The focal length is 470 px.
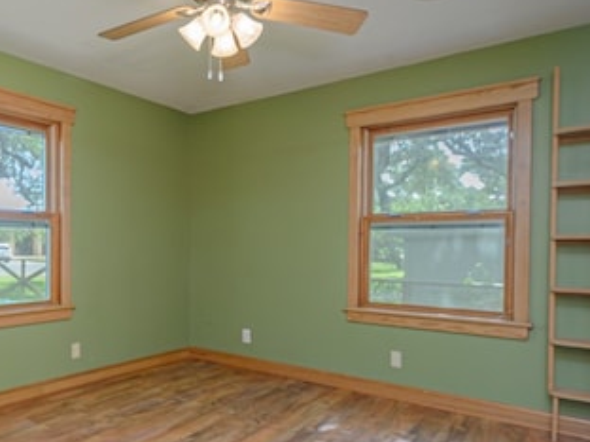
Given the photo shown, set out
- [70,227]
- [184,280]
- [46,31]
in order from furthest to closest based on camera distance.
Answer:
[184,280] > [70,227] > [46,31]

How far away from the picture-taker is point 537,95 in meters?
3.56

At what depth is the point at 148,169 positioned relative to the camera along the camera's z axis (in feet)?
14.3

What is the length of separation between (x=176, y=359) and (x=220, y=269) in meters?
1.03

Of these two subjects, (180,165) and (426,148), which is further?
(180,165)

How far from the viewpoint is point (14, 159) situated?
3232 mm

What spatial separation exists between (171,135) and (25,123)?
1557 millimetres

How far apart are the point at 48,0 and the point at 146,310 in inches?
108

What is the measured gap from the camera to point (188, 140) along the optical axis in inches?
192

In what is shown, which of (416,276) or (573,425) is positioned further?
(416,276)

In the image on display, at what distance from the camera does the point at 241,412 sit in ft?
10.5

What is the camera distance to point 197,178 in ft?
15.8

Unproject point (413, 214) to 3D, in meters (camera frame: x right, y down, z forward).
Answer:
(0.86, -0.03, 3.94)

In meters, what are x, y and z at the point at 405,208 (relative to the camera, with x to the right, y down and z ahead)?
(0.81, -0.08, 3.99)

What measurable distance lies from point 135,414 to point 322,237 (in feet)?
6.98

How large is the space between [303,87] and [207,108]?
105 centimetres

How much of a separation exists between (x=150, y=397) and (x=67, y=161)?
2009mm

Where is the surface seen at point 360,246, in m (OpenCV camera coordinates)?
(0.48, 0.23, 4.06)

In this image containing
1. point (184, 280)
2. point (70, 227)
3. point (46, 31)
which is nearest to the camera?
point (46, 31)

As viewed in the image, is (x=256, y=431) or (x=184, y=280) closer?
(x=256, y=431)

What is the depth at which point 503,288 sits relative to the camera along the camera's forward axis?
3.64 meters

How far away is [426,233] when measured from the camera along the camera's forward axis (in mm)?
3910

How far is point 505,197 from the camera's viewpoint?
12.0 feet
